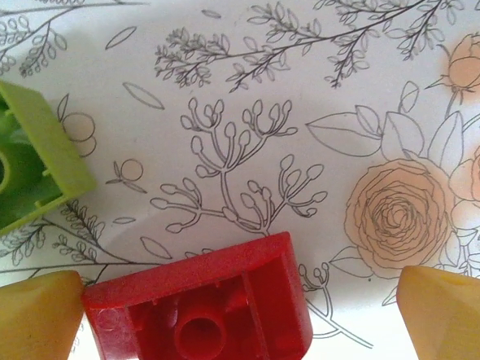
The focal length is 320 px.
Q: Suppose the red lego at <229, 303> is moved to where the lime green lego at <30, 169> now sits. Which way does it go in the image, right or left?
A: left
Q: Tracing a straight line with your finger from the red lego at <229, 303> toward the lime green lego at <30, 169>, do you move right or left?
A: left
